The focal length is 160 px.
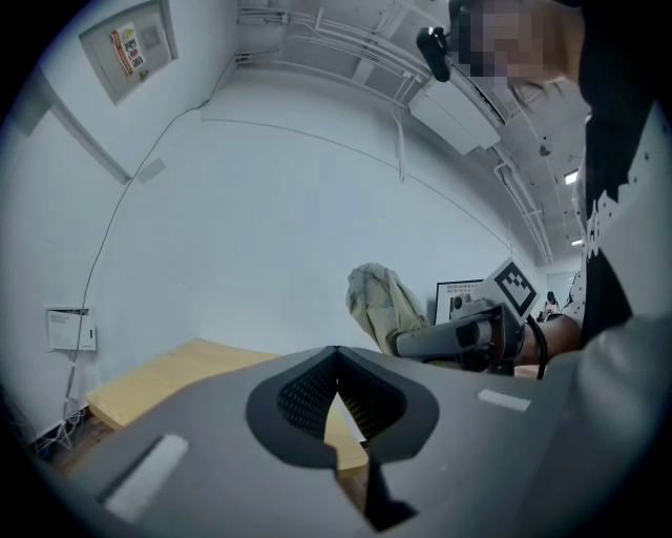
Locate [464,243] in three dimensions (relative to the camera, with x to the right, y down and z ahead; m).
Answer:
(1.224, -0.227, 1.257)

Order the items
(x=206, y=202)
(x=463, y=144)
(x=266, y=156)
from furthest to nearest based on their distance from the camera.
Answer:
(x=463, y=144) > (x=266, y=156) > (x=206, y=202)

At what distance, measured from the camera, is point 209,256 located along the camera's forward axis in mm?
660

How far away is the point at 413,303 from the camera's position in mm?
172

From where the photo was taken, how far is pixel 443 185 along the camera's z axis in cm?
131.3

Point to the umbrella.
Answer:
(383, 305)

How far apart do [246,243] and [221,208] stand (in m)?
0.253

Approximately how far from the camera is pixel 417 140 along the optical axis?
1.349m

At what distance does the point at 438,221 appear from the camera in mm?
1167

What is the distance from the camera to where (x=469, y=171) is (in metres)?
1.663

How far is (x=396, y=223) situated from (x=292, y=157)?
2.638 feet

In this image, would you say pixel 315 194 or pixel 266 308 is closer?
pixel 266 308

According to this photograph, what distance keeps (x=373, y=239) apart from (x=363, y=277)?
0.782 meters

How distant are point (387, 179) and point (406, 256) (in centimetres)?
60.2

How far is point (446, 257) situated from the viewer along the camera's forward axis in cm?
112.9

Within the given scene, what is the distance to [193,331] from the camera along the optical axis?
580 mm

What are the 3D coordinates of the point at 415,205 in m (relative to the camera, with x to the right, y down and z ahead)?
(0.615, -0.478, 1.107)

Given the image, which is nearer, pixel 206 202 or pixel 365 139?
pixel 206 202
